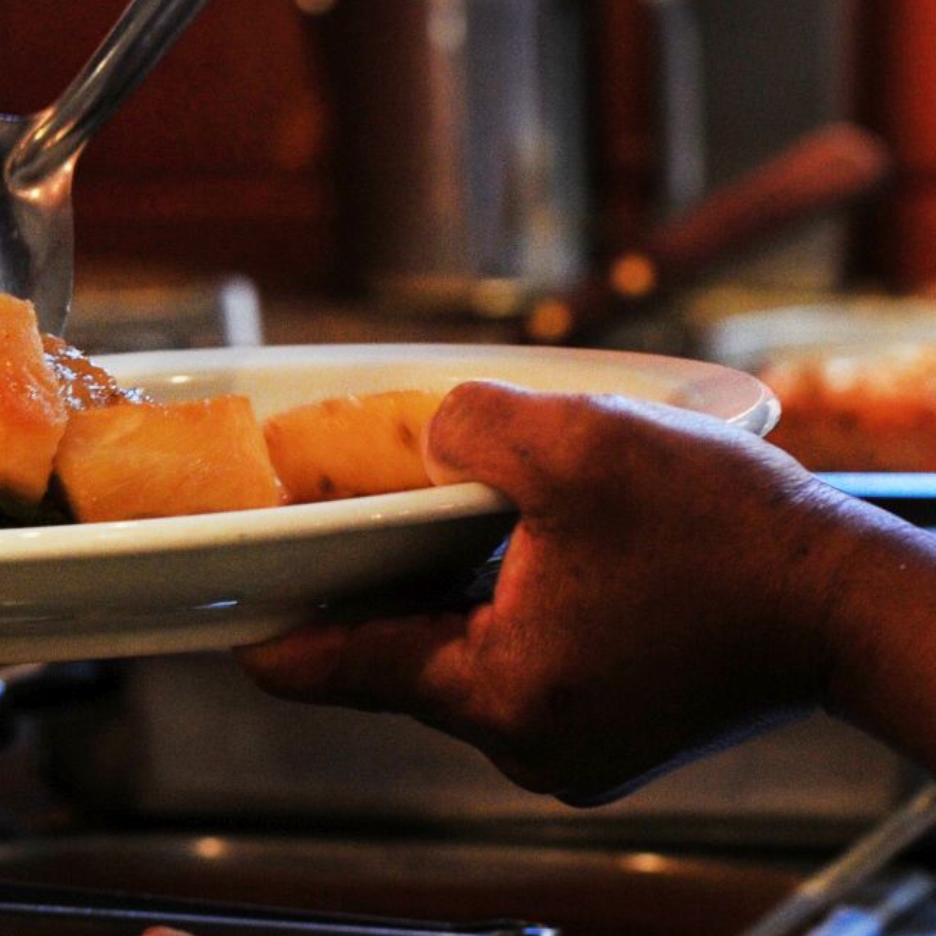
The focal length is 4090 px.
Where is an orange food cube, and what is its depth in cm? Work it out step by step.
Pixel: (166, 461)
Opposite edges: (59, 464), (268, 454)
Span in pixels = sqrt((268 - 59)**2 + (464 - 454)**2) = 209 px
True span ~ 5.1 cm
Depth = focal length * true span / span in pixels = 4090 * 5.1 / 209 = 99.8 cm
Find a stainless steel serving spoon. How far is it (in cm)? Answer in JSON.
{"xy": [35, 162], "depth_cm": 117.0}
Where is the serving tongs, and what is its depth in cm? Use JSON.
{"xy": [115, 922], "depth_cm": 113.3}
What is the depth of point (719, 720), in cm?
99.5
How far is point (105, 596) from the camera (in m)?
0.952
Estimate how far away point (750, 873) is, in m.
1.471
